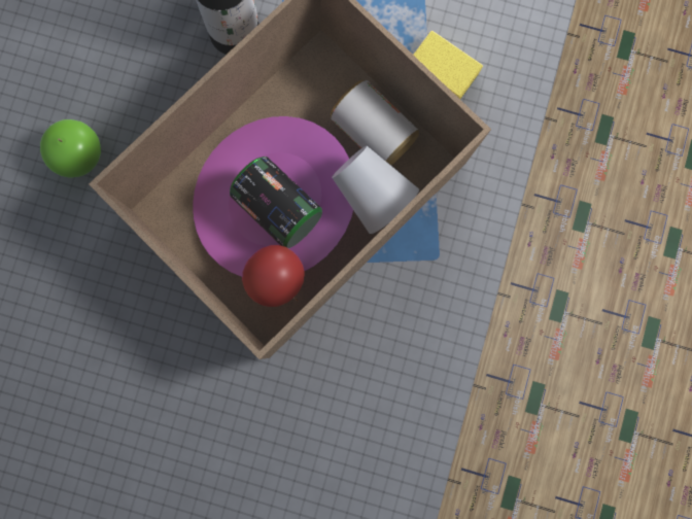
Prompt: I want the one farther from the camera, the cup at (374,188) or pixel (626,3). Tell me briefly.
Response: Probably pixel (626,3).

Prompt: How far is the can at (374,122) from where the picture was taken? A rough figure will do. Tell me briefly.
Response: Estimated at 102 cm.

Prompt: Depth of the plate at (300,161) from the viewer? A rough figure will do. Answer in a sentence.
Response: I'd estimate 106 cm.

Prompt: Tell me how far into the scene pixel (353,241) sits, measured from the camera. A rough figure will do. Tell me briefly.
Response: Around 108 cm.

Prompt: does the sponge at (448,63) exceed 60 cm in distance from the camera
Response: Yes.

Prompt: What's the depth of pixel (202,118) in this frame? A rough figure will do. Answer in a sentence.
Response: It's 102 cm away.

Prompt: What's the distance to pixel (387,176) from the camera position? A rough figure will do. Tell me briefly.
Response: Close to 96 cm.

